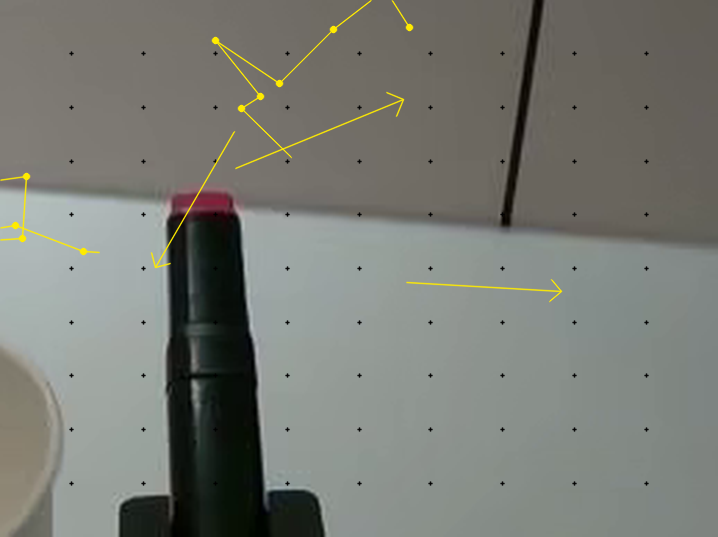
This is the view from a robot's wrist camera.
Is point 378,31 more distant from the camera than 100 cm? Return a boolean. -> False
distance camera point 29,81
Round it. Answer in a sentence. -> That's 50 cm.
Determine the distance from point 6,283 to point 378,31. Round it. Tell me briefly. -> Estimated: 19 cm.
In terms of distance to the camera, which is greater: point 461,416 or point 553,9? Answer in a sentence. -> Point 553,9 lies farther out.
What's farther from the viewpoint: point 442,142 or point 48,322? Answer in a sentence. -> Point 442,142 lies farther out.
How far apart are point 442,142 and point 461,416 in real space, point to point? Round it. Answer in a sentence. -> It's about 16 cm.
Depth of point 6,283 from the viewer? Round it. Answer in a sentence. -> The depth is 42 cm.
